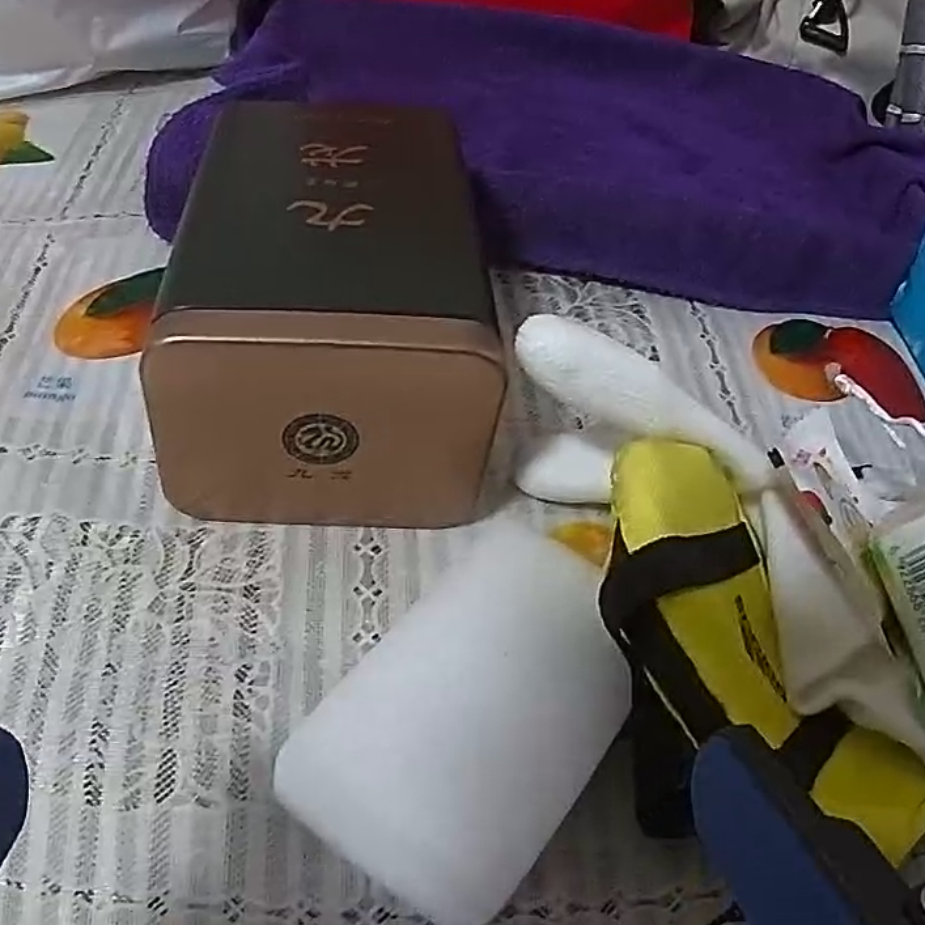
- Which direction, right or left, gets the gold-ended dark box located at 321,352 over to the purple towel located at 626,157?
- right
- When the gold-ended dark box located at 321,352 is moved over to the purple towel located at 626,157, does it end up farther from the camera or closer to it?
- farther
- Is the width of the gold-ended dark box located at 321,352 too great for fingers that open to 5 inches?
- nope
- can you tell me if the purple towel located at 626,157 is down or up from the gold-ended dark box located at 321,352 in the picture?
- up
